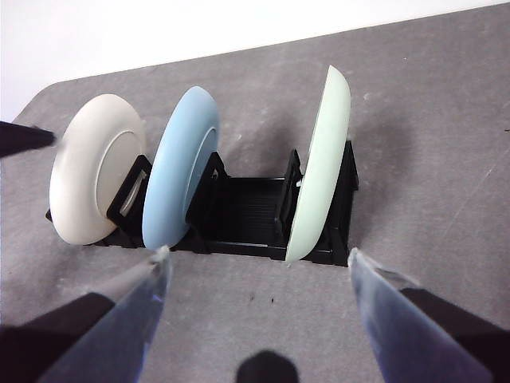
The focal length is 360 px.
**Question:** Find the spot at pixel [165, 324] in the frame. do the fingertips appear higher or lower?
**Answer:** higher

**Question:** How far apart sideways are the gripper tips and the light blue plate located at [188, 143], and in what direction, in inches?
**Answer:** left 2.8 in

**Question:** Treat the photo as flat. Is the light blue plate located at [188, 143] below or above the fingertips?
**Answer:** above

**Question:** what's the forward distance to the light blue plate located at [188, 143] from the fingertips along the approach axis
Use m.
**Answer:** 0.231 m

